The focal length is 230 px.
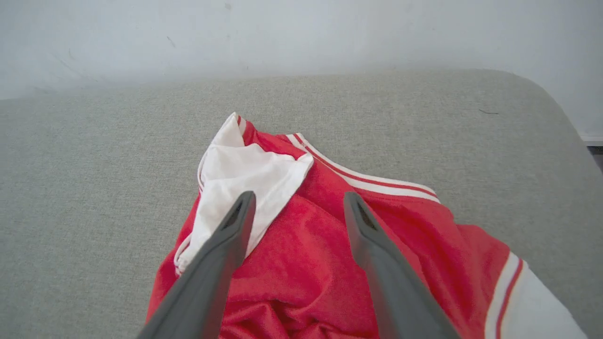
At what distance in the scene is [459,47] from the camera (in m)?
0.367

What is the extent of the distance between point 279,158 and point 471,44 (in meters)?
0.378

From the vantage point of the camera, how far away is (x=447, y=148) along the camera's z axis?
0.777ft

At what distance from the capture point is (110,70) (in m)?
0.466

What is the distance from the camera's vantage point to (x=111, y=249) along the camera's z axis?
20.5cm

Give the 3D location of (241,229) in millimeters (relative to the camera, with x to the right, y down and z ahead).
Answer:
(-22, 23, 87)

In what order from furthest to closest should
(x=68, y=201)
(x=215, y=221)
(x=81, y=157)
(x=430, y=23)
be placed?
1. (x=430, y=23)
2. (x=81, y=157)
3. (x=68, y=201)
4. (x=215, y=221)

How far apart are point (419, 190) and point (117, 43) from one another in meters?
0.541

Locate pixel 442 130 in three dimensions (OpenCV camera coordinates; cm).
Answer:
(15.5, -4.2, 24.9)

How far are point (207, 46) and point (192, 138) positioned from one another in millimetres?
230

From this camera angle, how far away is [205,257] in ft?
0.243

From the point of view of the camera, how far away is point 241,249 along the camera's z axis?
8.7 centimetres

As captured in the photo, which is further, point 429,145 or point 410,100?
point 410,100

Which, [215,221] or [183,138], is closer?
[215,221]

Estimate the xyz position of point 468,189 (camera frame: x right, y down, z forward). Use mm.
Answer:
(157, 19, 213)

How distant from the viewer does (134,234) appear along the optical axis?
0.692 ft

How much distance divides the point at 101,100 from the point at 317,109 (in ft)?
1.061

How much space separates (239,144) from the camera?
22.8 centimetres

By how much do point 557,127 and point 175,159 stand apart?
43.6cm

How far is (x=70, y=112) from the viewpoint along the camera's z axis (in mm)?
326

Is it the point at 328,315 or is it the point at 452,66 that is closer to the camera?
the point at 328,315

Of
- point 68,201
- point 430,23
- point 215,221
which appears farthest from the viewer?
point 430,23

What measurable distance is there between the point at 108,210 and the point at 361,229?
25.5 cm
